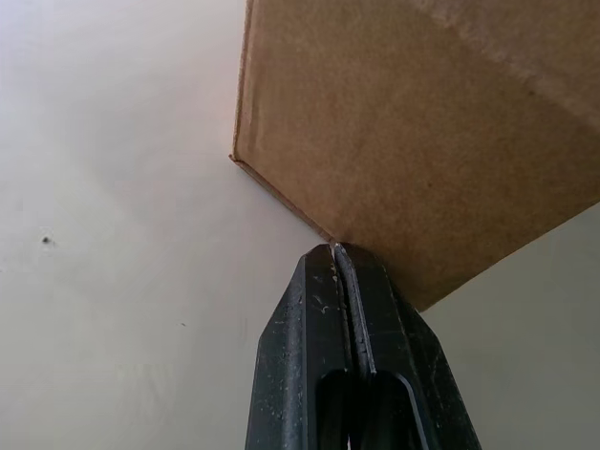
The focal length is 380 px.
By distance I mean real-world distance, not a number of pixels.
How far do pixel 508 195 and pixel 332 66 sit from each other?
0.037m

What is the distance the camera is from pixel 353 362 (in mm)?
62

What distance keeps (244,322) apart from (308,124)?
0.164 feet

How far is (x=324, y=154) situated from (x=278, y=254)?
1.35 inches

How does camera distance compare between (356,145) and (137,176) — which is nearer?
(356,145)

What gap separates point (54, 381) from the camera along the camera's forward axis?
80mm

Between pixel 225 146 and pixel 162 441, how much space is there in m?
0.082

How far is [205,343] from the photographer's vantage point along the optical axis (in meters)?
0.089

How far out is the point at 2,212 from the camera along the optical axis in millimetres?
96

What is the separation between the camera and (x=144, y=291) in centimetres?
9.3

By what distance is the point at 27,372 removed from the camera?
3.16 inches

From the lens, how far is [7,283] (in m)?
0.089

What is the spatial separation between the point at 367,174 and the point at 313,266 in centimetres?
2.4

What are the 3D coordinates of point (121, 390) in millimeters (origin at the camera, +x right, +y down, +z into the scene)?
(-39, 36, 82)

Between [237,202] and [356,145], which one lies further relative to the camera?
[237,202]

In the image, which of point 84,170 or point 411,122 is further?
point 84,170

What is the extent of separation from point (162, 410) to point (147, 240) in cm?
4.2

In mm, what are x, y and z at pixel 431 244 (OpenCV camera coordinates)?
(26, 4, 73)

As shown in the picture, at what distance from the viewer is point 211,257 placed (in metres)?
0.101

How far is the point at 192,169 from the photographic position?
11.3 centimetres

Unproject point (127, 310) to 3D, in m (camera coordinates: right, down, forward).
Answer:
(-0.042, 0.021, 0.090)
